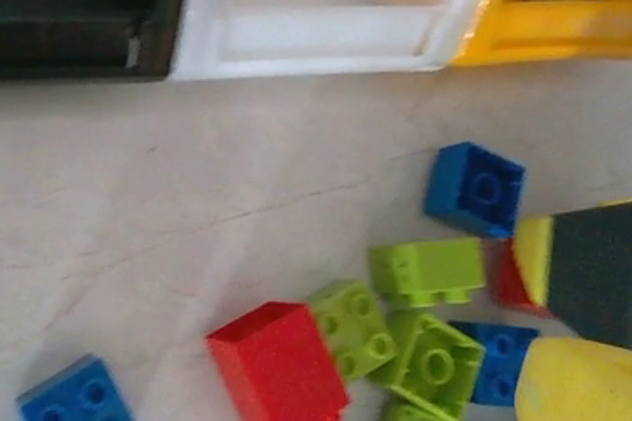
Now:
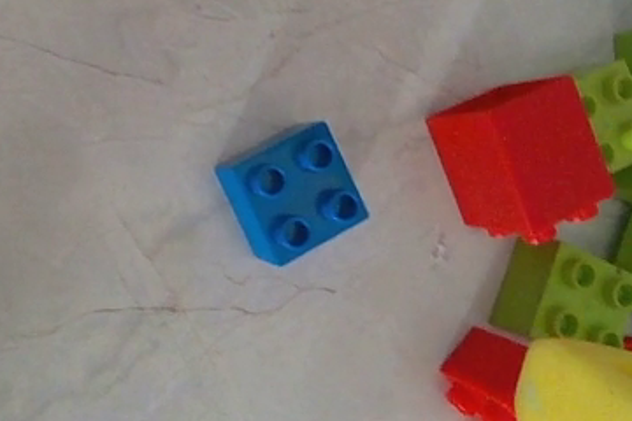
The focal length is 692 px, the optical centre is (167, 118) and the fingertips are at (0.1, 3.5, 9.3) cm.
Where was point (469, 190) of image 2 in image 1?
[241, 401]
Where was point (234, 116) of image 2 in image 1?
[33, 352]
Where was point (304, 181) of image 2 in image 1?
[82, 417]
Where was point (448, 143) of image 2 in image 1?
[222, 359]
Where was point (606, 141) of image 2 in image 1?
[347, 353]
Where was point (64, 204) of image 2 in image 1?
out of view
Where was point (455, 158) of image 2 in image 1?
[228, 373]
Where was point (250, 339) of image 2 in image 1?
out of view
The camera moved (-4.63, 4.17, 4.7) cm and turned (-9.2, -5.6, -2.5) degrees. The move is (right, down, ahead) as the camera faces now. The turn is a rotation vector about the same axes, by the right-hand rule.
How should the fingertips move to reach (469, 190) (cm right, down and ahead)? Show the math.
In image 1: (241, 401)
Lens distortion: small
Without the rotation = (241, 401) rotated by (9.2, 5.6, 2.5) degrees = (295, 285)
Parallax in x = 295 − 469 = -174 px
Pixels from centre = 295 − 167 = 128 px
Depth = (focal length × move right − pixels from centre × move ahead) ÷ parallax = (692 × (-4.63) − 128 × 4.7) ÷ (-174) = (-3203.96 − 601.6) ÷ (-174) = -3805.56 ÷ (-174) = 21.9 cm
Right of the camera = (x − centre x) × depth ÷ focal length = (469 − 167) × 21.9 ÷ 692 = 9.6 cm
Down from the camera = (y − centre y) × depth ÷ focal length = (190 − 118) × 21.9 ÷ 692 = 2.3 cm
Offset = (right, down, depth) − fingertips = (9.6, 2.3, 21.9) − (0.1, 3.5, 9.3) = (9.5, -1.2, 12.6) cm
Between the fingers? no
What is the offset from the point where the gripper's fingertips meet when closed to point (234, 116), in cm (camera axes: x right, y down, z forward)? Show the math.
In image 1: (33, 352)
Lens distortion: small
Without the rotation = (33, 352) rotated by (9.2, 5.6, 2.5) degrees = (99, 227)
Parallax in x = 99 − 234 = -135 px
Pixels from centre = 99 − 167 = -68 px
Depth = (focal length × move right − pixels from centre × move ahead) ÷ parallax = (692 × (-4.63) − (-68) × 4.7) ÷ (-135) = (-3203.96 − (-319.6)) ÷ (-135) = -2884.36 ÷ (-135) = 21.4 cm
Right of the camera = (x − centre x) × depth ÷ focal length = (234 − 167) × 21.4 ÷ 692 = 2.1 cm
Down from the camera = (y − centre y) × depth ÷ focal length = (116 − 118) × 21.4 ÷ 692 = -0.1 cm
Offset = (right, down, depth) − fingertips = (2.1, -0.1, 21.4) − (0.1, 3.5, 9.3) = (2.0, -3.6, 12.1) cm
Between the fingers? no
